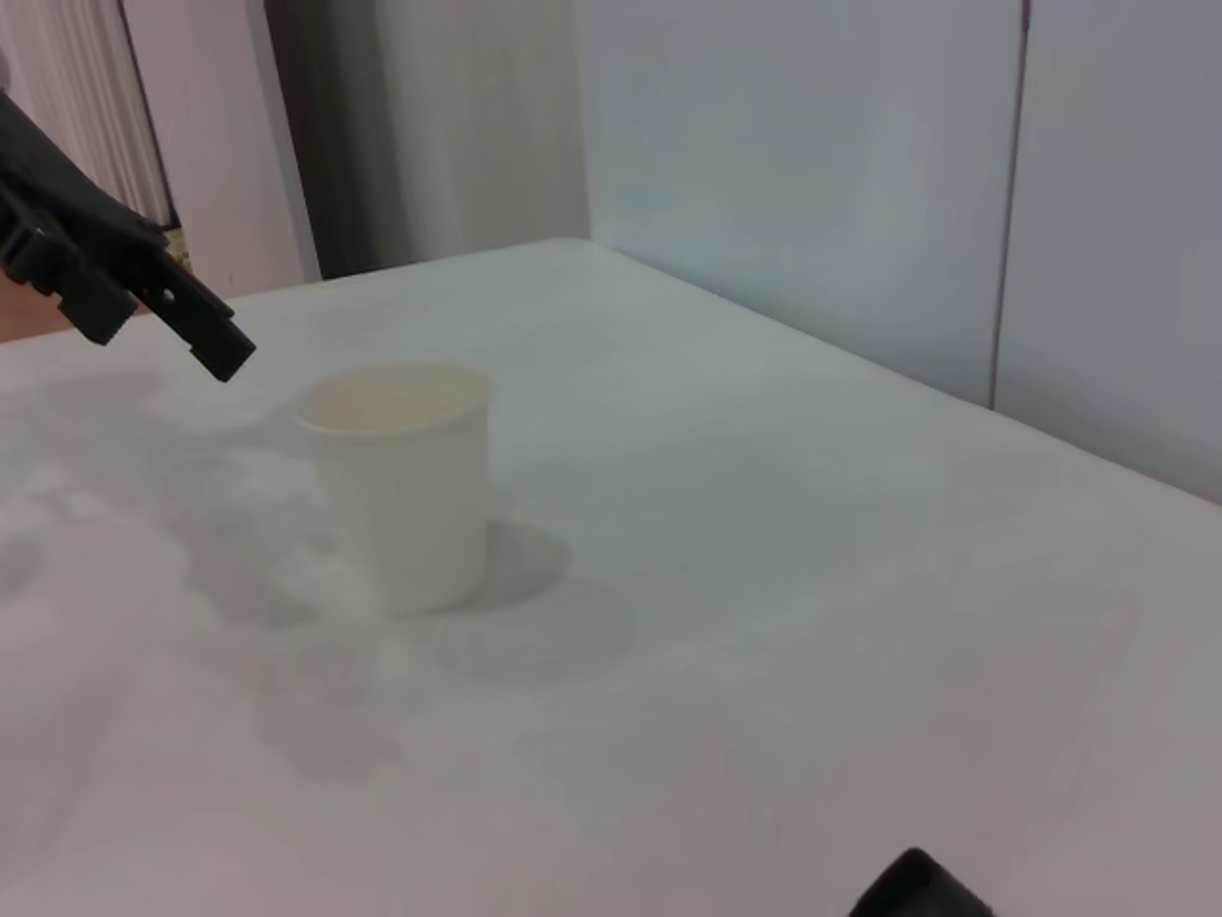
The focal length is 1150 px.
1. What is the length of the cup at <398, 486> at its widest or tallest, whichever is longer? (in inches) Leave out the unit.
4
